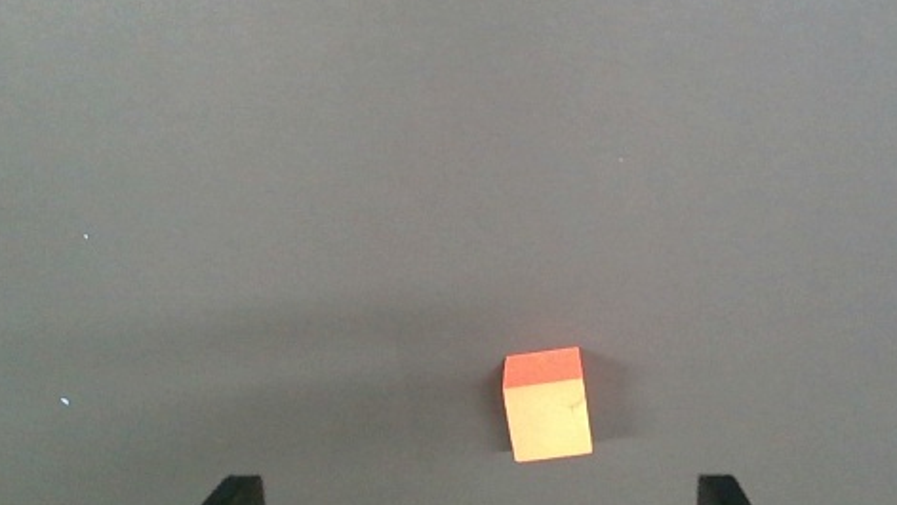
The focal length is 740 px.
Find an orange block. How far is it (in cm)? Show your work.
Pixel: (547, 404)
Edge pixels: (538, 350), (552, 458)
Size in pixels = sqrt((552 - 538)^2 + (458 - 350)^2) = 109 px
Actual size: about 8.5 cm
Depth = focal length * actual size / size in pixels = 740 * 8.5 / 109 = 57.7 cm
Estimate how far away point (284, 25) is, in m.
0.544
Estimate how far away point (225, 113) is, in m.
0.561
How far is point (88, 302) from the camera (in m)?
0.603
